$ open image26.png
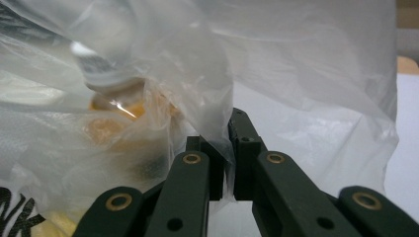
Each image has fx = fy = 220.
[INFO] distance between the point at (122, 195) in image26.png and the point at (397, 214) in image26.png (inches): 3
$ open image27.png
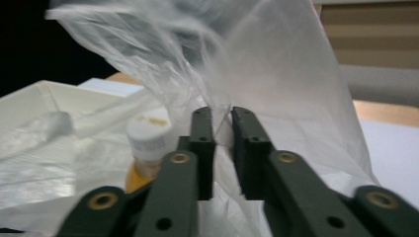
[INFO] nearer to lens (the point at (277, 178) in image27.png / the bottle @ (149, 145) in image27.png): point at (277, 178) in image27.png
